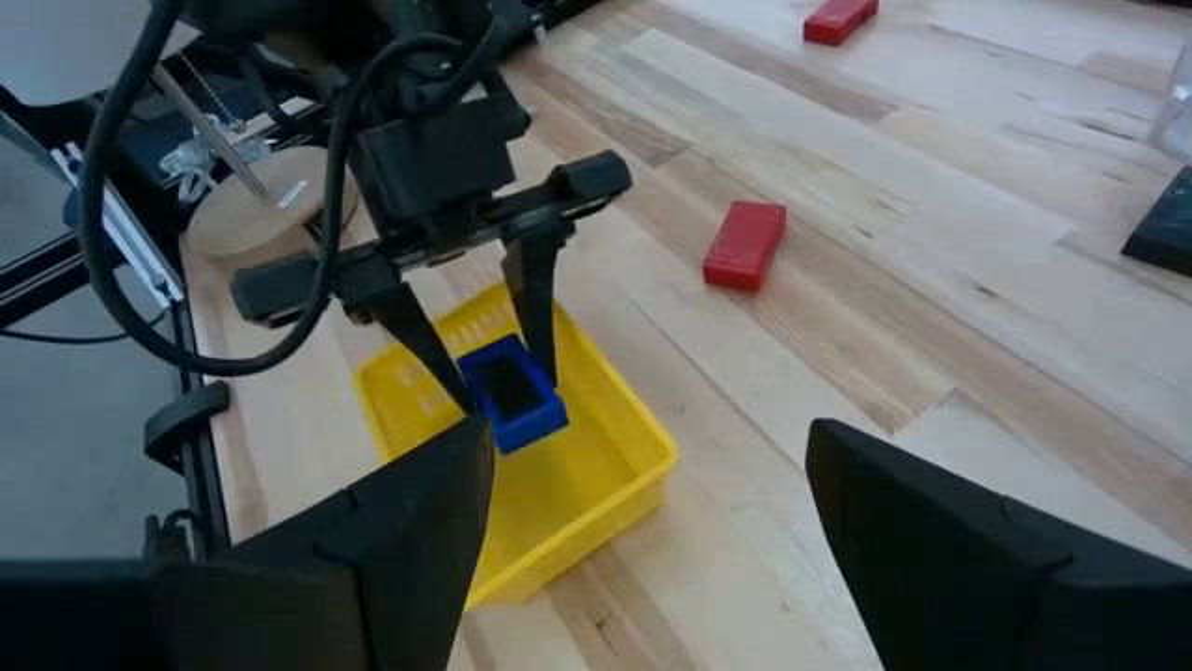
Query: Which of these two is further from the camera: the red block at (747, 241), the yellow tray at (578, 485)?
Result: The red block
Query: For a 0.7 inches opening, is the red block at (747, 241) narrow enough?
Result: No
